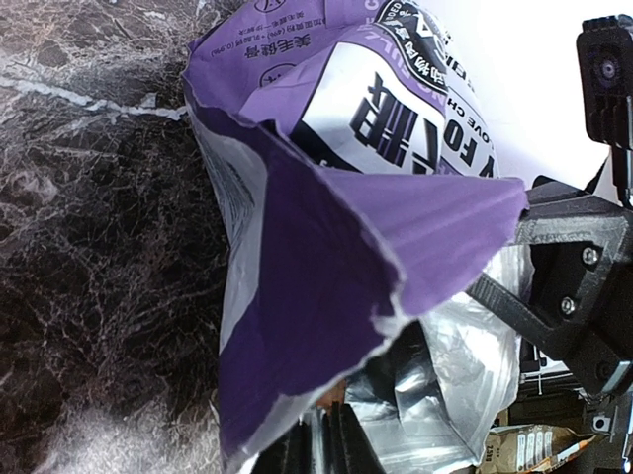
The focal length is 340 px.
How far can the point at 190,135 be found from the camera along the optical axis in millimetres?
177

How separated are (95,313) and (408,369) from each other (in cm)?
15.8

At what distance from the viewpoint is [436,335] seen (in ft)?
0.455

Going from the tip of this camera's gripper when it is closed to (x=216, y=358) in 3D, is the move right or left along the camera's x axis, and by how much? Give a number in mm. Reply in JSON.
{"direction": "left", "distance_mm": 49}

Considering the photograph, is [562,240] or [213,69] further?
[213,69]

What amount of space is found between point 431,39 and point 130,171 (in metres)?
0.154

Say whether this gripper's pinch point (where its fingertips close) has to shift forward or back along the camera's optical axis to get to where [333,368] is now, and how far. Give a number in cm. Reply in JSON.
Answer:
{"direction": "back", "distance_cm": 4.5}

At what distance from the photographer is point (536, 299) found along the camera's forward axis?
0.120 m

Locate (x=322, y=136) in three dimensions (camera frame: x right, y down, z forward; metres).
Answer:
(0.004, -0.030, 0.098)

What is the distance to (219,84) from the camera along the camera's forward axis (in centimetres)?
14.6

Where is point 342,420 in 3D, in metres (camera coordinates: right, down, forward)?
(0.009, 0.046, 0.077)

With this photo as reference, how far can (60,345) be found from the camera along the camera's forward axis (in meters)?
0.101

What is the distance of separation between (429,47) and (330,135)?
0.076 meters

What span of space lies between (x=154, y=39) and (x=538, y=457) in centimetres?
88.8

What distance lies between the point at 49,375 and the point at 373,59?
0.547 ft

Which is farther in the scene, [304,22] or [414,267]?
[304,22]

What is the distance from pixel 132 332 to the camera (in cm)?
12.9

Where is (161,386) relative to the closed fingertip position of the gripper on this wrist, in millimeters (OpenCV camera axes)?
(-68, 13, 40)

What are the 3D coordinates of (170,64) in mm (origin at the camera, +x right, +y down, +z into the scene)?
(-81, -103, 172)

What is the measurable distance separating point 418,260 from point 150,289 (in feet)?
0.419

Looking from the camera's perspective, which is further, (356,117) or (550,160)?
(550,160)

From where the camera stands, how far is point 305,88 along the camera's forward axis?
9.4 cm

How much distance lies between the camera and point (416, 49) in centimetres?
12.2

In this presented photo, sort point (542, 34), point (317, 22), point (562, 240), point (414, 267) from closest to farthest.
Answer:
point (414, 267) < point (562, 240) < point (317, 22) < point (542, 34)

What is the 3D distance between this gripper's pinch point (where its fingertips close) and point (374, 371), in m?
0.090

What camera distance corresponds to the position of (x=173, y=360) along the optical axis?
0.142m

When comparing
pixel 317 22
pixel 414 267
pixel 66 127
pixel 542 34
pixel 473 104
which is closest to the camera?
pixel 414 267
